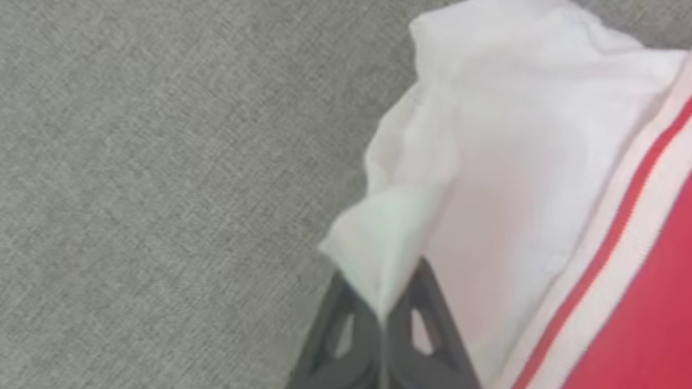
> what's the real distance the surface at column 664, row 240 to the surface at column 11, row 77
20.1 cm
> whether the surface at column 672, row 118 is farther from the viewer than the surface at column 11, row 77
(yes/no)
no
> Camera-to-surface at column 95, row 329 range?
20.0 cm
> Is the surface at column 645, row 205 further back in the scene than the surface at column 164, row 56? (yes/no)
no
